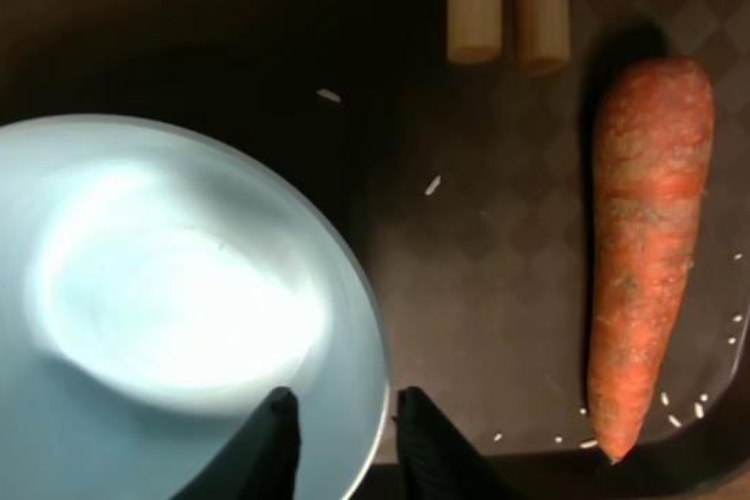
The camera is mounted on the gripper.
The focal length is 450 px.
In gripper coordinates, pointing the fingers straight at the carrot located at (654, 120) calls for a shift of 8.0 cm to the right and 5.2 cm up.
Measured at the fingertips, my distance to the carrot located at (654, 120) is 10.6 cm.
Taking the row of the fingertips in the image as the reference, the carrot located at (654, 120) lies above it.
